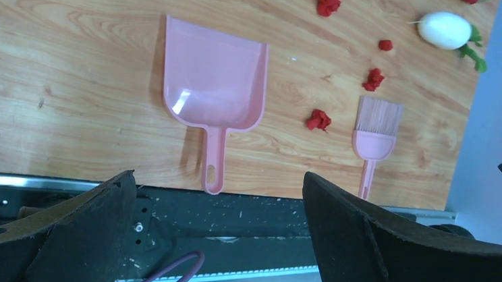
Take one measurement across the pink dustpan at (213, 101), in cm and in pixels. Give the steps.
Physical size ~ 20.4 cm
Opposite edges: (208, 193), (217, 31)
Size in pixels = sqrt((217 - 208)**2 + (193 - 31)**2) = 162 px
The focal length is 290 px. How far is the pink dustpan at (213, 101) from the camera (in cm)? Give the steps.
Distance = focal length * physical size / size in pixels = 290 * 20.4 / 162 = 36.5 cm
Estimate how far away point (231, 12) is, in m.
0.377
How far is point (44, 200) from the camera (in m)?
0.291
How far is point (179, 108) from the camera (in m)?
0.364
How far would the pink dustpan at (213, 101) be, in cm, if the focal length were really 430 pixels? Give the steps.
Distance = focal length * physical size / size in pixels = 430 * 20.4 / 162 = 54.1 cm
